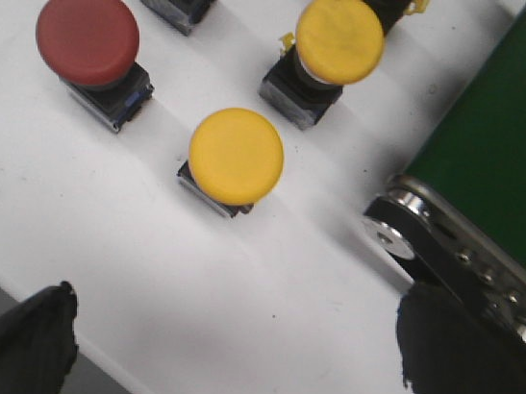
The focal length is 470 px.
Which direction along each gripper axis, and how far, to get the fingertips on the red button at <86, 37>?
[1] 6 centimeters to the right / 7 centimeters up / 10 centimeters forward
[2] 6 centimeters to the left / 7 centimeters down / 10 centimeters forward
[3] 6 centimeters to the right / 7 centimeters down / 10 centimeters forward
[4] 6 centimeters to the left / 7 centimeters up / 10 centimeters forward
4
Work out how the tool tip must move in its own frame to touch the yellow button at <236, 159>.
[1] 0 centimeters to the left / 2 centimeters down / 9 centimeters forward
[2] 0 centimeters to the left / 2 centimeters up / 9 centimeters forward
2
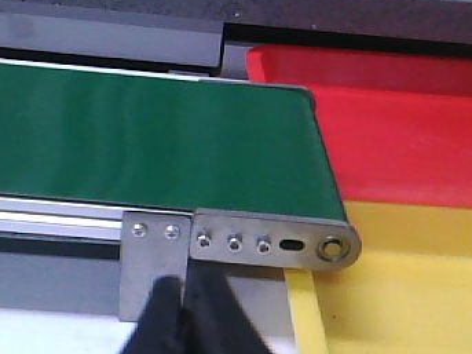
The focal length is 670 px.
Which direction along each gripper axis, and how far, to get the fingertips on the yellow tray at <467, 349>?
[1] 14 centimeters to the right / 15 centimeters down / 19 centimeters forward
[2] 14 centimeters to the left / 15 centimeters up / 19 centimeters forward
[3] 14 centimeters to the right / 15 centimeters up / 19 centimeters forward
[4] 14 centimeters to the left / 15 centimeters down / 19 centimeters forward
1
